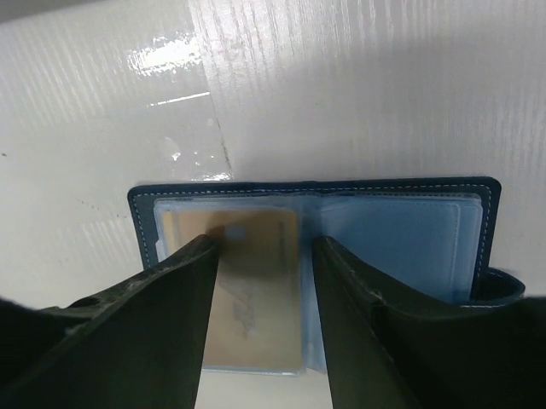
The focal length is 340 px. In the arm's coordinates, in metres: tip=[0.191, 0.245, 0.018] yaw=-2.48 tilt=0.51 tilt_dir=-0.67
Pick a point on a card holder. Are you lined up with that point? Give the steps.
Card holder: pixel (401, 242)
Going straight down, the gripper lands at: (265, 243)
Gap right in the picture ≈ 0.057 m
Gap up in the picture ≈ 0.005 m
Picture right, in the arm's axes = (cos(yaw), sin(yaw)) = (cos(-2.48), sin(-2.48)) = (-0.789, -0.614)
Picture up, in the arm's axes = (-sin(yaw), cos(yaw)) = (0.614, -0.789)
Move = gap right × picture right + gap up × picture up = 0.057 × (-0.789, -0.614) + 0.005 × (0.614, -0.789) = (-0.042, -0.039) m
Target = tip + move = (0.191, 0.245) + (-0.042, -0.039) = (0.149, 0.206) m
Distance to move = √((-0.042)² + (-0.039)²) = 0.057 m
Lined up (within 0.02 m)? 0.057 ≥ 0.02, so no
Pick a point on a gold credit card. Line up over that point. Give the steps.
Gold credit card: pixel (256, 290)
Going straight down, the gripper lands at: (265, 243)
Gap right in the picture ≈ -0.004 m
Gap up in the picture ≈ -0.023 m
Picture right, in the arm's axes = (cos(yaw), sin(yaw)) = (cos(-2.48), sin(-2.48)) = (-0.789, -0.614)
Picture up, in the arm's axes = (-sin(yaw), cos(yaw)) = (0.614, -0.789)
Move = gap right × picture right + gap up × picture up = -0.004 × (-0.789, -0.614) + (-0.023) × (0.614, -0.789) = (-0.011, 0.021) m
Target = tip + move = (0.191, 0.245) + (-0.011, 0.021) = (0.180, 0.266) m
Distance to move = √((-0.011)² + 0.021²) = 0.024 m
Lined up to begin with (within 0.02 m)? 0.024 ≥ 0.02, so no
